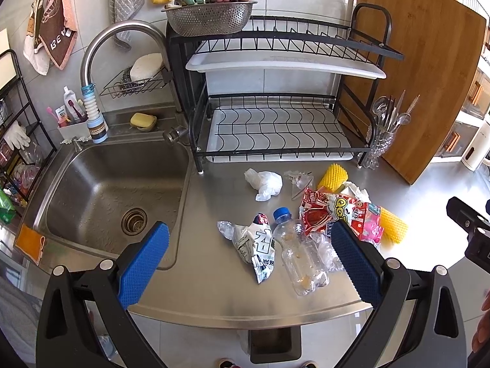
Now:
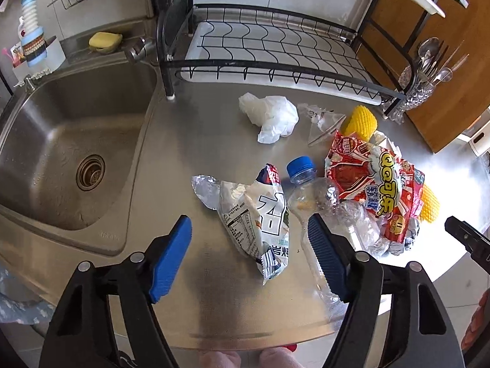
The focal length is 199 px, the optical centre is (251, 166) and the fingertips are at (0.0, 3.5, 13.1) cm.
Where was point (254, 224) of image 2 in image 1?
[253, 247]
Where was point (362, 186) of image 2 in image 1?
[324, 221]
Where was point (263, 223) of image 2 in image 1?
[259, 247]
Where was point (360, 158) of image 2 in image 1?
[321, 204]
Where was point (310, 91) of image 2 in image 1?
[292, 160]
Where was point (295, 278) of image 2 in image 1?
[281, 281]
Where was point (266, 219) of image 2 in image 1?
[260, 244]
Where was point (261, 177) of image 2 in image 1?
[255, 220]
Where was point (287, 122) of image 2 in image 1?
[272, 187]
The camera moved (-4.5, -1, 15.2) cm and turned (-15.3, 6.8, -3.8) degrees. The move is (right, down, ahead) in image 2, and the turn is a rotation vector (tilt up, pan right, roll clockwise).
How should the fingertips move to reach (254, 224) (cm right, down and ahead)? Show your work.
Match in image 1: (253, 247)
Lens distortion: too large to triangulate
Depth by eye ≈ 17.6 cm
Right of the camera = (x - centre x) · depth / focal length = (254 - 251) · 17.6 / 199 = 0.3 cm
Down from the camera = (y - centre y) · depth / focal length = (224 - 166) · 17.6 / 199 = 5.1 cm
From the fingertips = (right, down, depth) - fingertips = (0.3, 5.1, 17.6) - (0.0, 3.5, 13.1) = (0.3, 1.6, 4.5) cm
Between the fingers? no
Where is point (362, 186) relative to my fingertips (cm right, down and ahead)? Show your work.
Match in image 1: (324, 221)
Lens distortion: too large to triangulate
Depth by eye ≈ 21.0 cm
Right of the camera ≈ 13.2 cm
Down from the camera ≈ 2.3 cm
From the fingertips = (right, down, depth) - fingertips = (13.2, 2.3, 21.0) - (0.0, 3.5, 13.1) = (13.2, -1.2, 7.9) cm
Between the fingers? no
